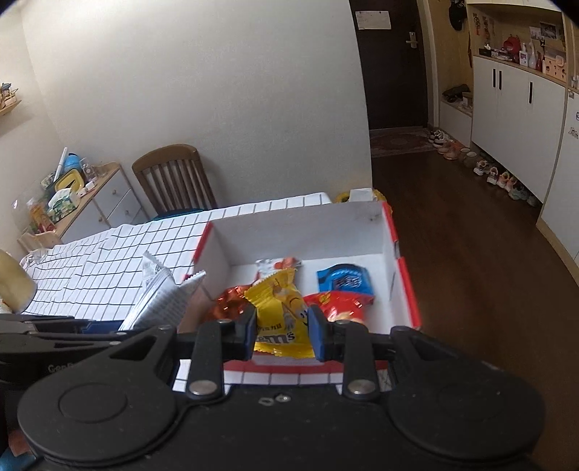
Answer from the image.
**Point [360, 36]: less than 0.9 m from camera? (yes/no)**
No

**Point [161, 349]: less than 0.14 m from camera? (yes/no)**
Yes

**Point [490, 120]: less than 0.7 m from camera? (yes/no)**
No

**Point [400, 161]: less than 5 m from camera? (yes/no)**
Yes

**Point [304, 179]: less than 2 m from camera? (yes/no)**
Yes

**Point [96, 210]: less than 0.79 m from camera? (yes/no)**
No

